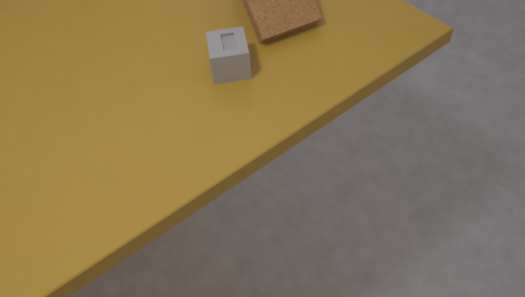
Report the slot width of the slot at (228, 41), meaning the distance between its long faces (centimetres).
2.0
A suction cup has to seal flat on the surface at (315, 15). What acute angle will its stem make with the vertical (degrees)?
40
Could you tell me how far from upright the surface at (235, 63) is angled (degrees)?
0
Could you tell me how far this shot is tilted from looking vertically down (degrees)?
40
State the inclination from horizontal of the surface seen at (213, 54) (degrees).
0
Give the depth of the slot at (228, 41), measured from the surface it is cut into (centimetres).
0.5
